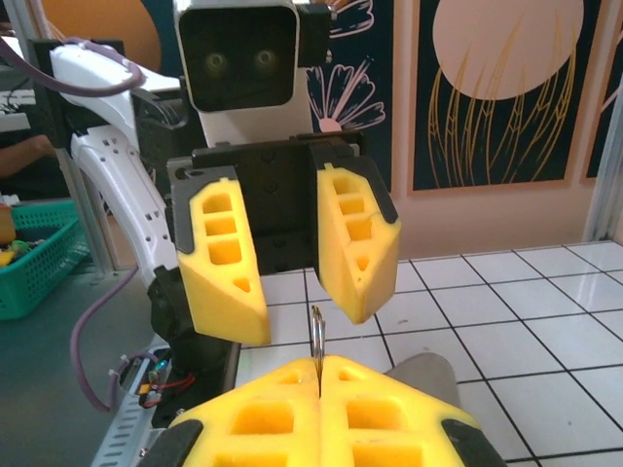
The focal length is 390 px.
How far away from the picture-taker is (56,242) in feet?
2.276

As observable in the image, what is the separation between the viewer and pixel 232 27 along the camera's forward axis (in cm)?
13.5

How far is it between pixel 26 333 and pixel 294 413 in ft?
2.286

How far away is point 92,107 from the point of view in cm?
38.6

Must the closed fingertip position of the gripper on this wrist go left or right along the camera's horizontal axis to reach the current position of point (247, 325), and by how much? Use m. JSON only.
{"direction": "left", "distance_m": 0.022}

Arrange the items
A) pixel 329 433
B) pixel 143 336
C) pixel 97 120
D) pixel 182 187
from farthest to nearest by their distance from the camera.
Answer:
1. pixel 143 336
2. pixel 97 120
3. pixel 182 187
4. pixel 329 433

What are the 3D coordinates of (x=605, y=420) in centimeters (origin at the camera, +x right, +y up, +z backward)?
(30.1, -18.7, -39.0)

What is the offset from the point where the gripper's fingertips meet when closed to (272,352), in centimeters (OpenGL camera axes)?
(-5.5, -12.1, -42.7)

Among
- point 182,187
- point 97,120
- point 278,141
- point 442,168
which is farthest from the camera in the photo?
point 442,168

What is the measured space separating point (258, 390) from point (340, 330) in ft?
1.617

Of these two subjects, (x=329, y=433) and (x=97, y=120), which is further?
(x=97, y=120)

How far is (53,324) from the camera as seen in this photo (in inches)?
24.05

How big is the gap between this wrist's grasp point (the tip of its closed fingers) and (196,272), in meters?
0.055

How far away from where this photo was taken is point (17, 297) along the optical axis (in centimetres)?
60.3

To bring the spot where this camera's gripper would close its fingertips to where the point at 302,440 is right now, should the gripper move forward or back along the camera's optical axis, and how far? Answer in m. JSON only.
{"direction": "back", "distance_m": 0.034}

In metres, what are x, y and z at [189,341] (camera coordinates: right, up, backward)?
(-0.143, -0.122, -0.448)

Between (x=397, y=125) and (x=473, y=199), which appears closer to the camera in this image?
(x=397, y=125)

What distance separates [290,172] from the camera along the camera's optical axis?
0.179m

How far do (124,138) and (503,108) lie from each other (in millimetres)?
640

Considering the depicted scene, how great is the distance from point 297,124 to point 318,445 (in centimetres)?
14.8

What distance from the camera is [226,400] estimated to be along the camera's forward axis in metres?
0.071

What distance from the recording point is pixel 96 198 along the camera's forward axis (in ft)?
2.353

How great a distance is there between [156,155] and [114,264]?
1.867 feet

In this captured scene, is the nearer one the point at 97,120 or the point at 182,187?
the point at 182,187

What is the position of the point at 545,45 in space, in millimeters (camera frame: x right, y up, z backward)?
(409, 335, -663)

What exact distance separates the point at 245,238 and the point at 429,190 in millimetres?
679

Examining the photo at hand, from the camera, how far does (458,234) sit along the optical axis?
2.588 ft
